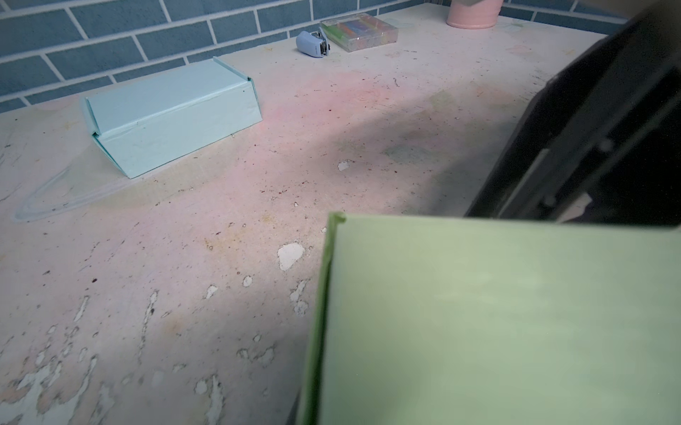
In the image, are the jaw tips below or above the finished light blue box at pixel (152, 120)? Below
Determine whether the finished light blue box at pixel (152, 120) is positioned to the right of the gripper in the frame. No
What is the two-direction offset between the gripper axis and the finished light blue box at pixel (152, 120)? 6.4 in to the left, 3.0 in up
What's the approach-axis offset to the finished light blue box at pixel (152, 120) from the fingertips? Approx. 7.2 in
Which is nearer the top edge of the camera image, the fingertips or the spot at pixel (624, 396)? The fingertips
